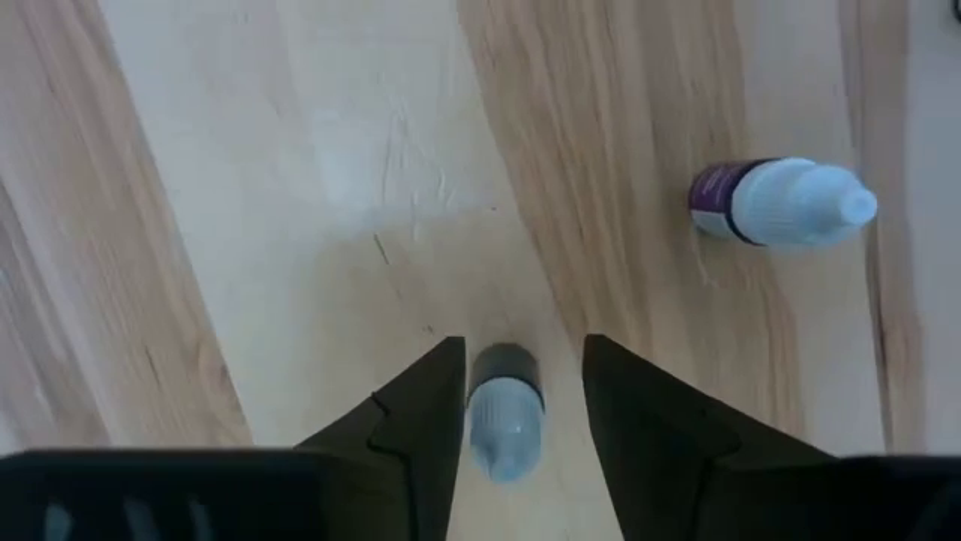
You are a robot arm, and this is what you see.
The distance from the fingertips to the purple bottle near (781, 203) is 6 centimetres.
